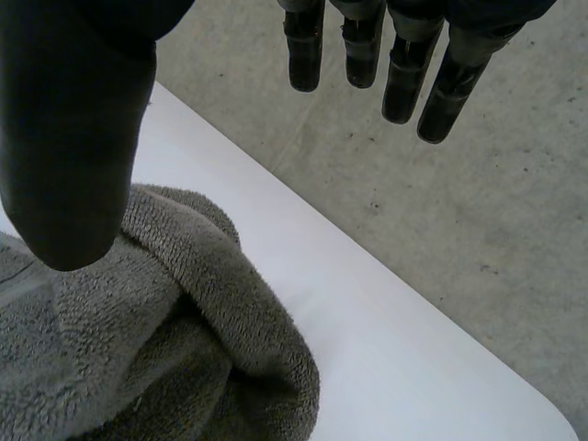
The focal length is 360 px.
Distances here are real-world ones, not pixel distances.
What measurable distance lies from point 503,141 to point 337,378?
0.427m

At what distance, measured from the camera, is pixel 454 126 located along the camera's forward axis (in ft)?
1.882

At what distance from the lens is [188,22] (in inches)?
30.42

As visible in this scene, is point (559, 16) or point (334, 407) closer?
point (334, 407)

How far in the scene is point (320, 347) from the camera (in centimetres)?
40.7

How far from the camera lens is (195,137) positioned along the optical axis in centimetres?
67.6

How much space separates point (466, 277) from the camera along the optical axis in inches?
23.71

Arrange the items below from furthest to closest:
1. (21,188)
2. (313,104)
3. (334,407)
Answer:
1. (313,104)
2. (334,407)
3. (21,188)

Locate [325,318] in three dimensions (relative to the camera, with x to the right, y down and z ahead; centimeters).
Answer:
(4.3, 12.5, 44.8)

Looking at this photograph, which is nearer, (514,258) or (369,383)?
(369,383)

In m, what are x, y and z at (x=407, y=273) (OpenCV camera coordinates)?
(0.208, 0.100, 0.645)

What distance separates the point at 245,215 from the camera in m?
0.536

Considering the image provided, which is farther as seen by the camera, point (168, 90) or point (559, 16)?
point (168, 90)

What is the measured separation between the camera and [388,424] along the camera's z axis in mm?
375

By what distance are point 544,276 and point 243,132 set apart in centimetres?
59.3

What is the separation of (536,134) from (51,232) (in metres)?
0.620

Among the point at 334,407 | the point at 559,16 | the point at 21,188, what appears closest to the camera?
the point at 21,188

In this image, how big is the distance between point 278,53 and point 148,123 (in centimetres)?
27.8

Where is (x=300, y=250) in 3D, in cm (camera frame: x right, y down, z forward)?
(1.5, 4.9, 54.2)

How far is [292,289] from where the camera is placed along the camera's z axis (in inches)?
17.94

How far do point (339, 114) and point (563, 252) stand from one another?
0.416 metres

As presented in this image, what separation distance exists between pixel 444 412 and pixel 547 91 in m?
0.459

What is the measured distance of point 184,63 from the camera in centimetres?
79.6
